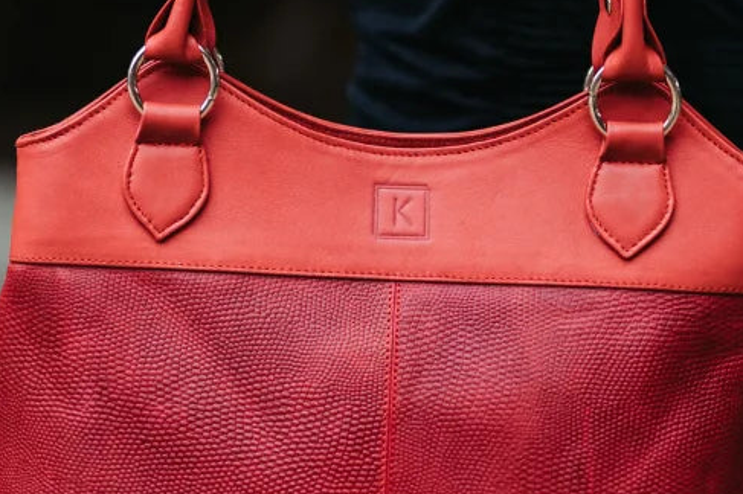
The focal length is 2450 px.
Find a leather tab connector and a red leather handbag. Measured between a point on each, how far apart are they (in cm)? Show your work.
Leather tab connector: pixel (630, 188), depth ~ 106.8 cm
Red leather handbag: pixel (395, 365), depth ~ 106.3 cm
Offset in the image plane ~ 12.8 cm
Depth offset = 106.8 - 106.3 = 0.5 cm
Straight-line distance = sqrt(offset in the image plane**2 + depth offset**2) = sqrt(12.8**2 + 0.5**2) = 12.8 cm
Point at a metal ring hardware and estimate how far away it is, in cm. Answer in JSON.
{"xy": [209, 67], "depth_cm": 107.4}
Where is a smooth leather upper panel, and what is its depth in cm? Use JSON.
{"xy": [420, 180], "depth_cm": 107.7}
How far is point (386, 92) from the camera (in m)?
1.182
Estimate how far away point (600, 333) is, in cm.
106.2
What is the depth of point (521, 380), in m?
1.060
